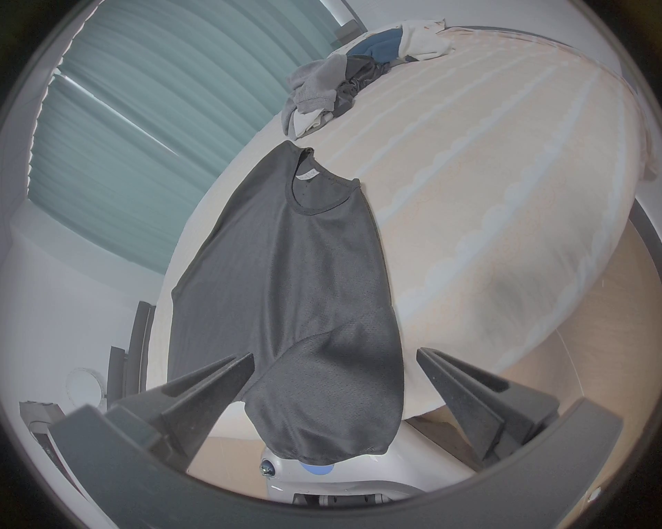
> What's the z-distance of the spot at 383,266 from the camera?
Approx. 13.4 cm
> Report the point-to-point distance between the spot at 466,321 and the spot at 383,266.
Approx. 6.9 cm
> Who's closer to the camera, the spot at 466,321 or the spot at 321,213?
The spot at 466,321
